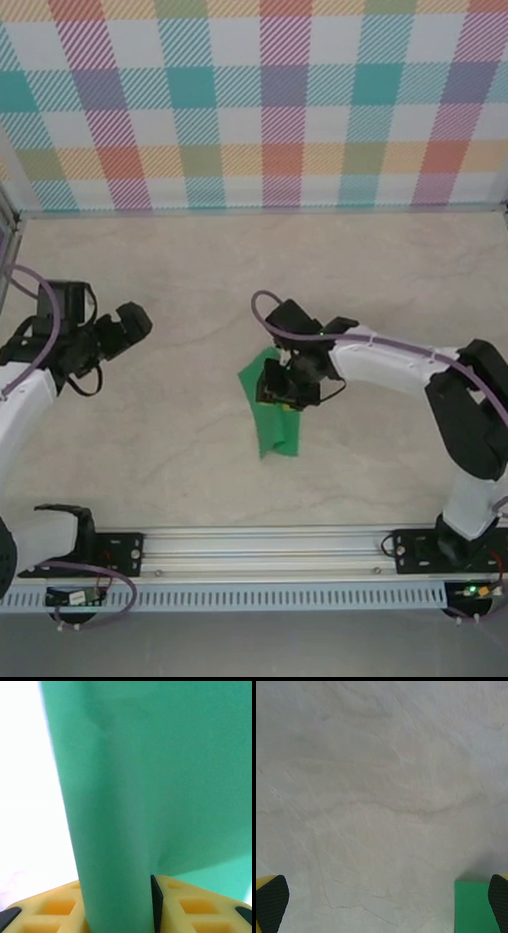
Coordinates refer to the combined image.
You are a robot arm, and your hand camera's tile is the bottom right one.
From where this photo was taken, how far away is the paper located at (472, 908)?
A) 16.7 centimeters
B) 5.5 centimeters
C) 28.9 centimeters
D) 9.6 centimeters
C)
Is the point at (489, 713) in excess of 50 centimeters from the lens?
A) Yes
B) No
B)
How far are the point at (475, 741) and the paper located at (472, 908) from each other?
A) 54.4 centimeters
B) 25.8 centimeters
B)
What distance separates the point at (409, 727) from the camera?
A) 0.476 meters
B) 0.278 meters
B)
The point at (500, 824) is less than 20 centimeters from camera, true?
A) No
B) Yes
A)
